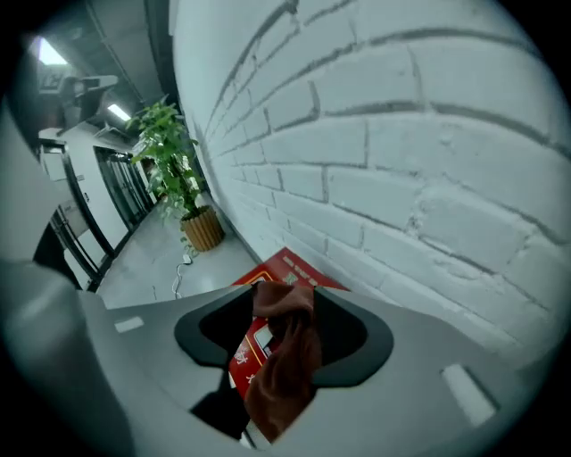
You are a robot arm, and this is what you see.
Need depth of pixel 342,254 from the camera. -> approximately 0.224 meters
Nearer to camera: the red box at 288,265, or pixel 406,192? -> pixel 406,192
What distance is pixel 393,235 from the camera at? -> approximately 0.133 meters
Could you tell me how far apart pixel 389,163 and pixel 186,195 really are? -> approximately 1.390 meters
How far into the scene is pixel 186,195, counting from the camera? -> approximately 1.047 meters
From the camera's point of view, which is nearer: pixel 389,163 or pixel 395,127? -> pixel 395,127
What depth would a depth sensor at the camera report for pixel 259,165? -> approximately 0.323 meters
